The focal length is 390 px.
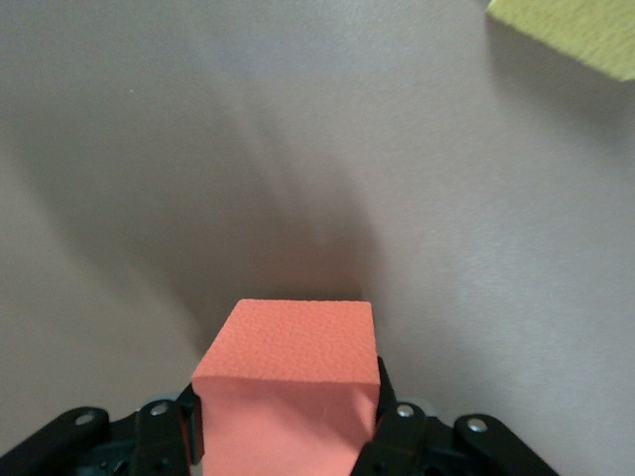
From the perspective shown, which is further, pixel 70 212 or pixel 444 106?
pixel 70 212

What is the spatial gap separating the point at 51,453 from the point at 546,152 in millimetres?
191

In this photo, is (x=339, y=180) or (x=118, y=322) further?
(x=118, y=322)

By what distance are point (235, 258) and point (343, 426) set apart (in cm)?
9.1

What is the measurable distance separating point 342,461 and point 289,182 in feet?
0.359

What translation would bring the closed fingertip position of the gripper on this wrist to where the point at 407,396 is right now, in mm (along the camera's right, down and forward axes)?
(53, 13, 23)

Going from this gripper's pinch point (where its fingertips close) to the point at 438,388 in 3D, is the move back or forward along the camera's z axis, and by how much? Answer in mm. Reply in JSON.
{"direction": "forward", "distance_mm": 21}

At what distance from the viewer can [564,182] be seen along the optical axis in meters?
0.158

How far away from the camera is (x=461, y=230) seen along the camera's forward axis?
16.6cm

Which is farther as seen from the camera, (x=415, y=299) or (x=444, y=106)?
(x=415, y=299)

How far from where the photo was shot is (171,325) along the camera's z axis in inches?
7.55

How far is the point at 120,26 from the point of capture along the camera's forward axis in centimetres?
16.1

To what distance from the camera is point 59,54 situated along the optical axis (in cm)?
16.7

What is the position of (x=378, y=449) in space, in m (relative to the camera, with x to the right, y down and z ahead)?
(0.014, 0.049, 0.090)

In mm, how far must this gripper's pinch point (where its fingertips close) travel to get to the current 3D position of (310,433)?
41

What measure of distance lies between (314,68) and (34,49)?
0.124 metres

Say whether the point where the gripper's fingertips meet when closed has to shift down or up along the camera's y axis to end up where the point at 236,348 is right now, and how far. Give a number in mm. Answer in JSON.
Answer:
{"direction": "up", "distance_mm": 24}

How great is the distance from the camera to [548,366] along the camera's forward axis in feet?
0.580

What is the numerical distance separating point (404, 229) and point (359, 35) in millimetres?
82

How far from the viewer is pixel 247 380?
0.122m

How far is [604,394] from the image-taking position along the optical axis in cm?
17.7

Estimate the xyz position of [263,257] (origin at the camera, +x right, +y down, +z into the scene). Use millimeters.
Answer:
(-26, 7, 179)

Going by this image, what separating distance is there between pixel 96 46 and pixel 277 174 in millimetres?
95

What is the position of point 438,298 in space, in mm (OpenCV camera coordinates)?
(53, 26, 175)

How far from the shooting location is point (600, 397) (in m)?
0.178
